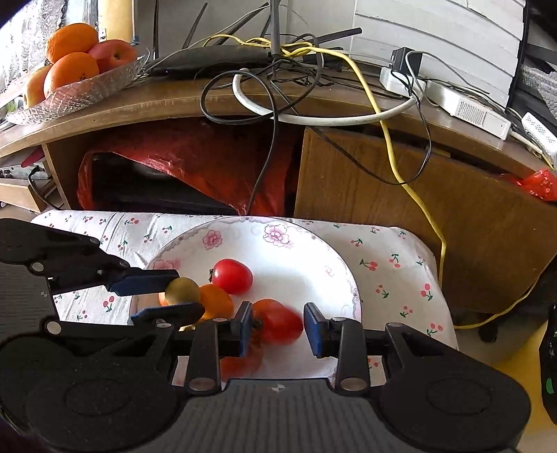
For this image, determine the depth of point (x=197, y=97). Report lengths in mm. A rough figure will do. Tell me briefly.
Depth: 206 mm.
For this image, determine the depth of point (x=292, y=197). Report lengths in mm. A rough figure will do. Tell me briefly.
Depth: 397 mm.
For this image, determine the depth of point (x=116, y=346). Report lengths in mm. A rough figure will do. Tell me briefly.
Depth: 66 mm.
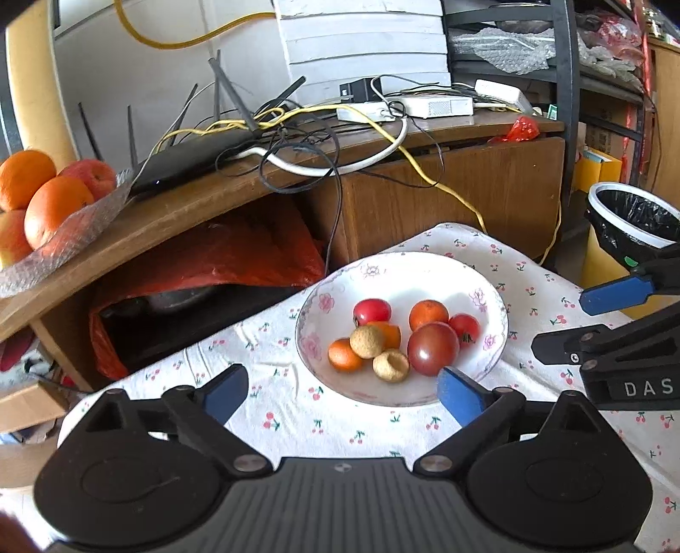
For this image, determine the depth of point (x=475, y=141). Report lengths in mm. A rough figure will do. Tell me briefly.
Depth: 372 mm.
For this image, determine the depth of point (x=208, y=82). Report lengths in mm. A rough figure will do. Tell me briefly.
Depth: 478 mm.
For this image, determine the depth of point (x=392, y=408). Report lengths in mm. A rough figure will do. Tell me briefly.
Depth: 194 mm.
